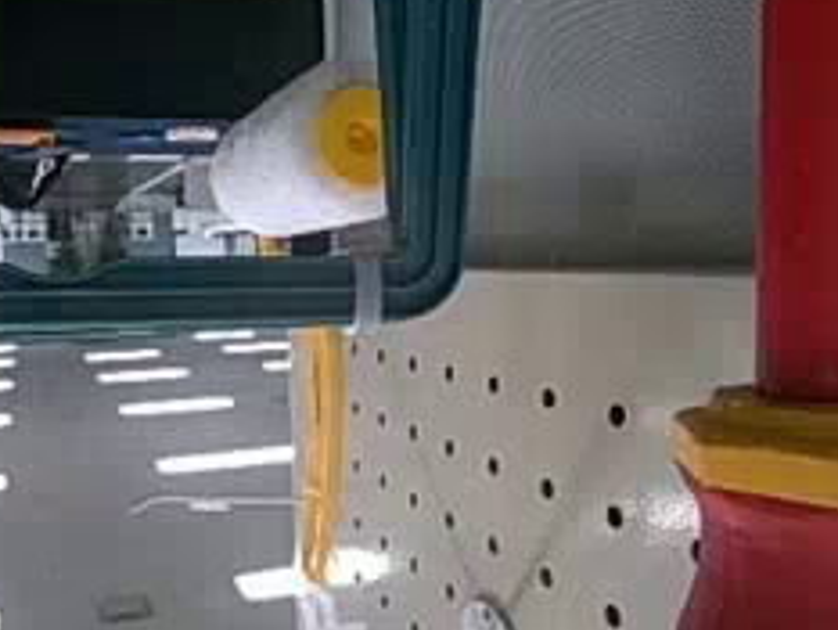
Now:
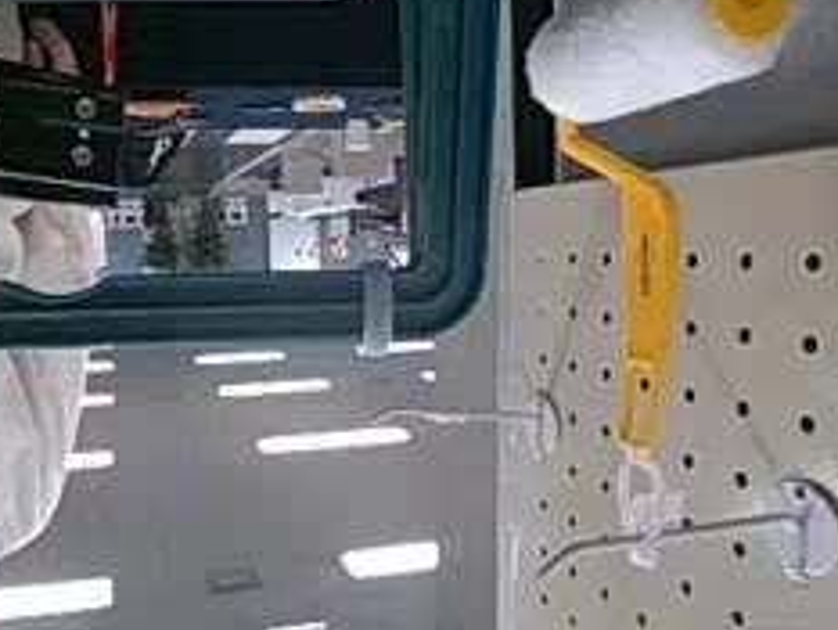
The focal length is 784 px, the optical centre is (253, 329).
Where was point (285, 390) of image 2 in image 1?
[186, 409]
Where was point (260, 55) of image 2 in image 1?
[128, 86]
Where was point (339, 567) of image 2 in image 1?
[234, 589]
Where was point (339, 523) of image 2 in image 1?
[235, 545]
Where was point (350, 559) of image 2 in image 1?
[245, 582]
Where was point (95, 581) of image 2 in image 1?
out of view
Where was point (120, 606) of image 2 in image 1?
out of view
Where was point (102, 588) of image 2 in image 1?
out of view
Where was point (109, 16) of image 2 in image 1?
out of view
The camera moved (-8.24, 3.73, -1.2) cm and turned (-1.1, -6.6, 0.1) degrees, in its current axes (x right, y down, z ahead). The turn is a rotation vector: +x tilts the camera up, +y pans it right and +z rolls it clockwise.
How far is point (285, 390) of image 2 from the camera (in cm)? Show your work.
Same point in image 1: (186, 409)
Lens distortion: small
Corrected for the turn = (186, 409) rotated by (1.1, 6.6, -0.1) degrees = (277, 394)
Shift in x = 277 − 285 = -8 px, too small to triangulate
Depth ≈ 385.1 cm
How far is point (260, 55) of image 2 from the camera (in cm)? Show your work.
Same point in image 1: (128, 86)
Lens distortion: small
Corrected for the turn = (128, 86) rotated by (1.1, 6.6, -0.1) degrees = (218, 72)
Shift in x = 218 − 260 = -42 px
Pixels from centre = 218 − 253 = -35 px
Depth = (focal length × move right − pixels from centre × move ahead) / shift = (784 × (-8.24) − (-35) × (-1.2)) / (-42) = (-6460.16 − 42) / (-42) = -6502.16 / (-42) = 154.8 cm
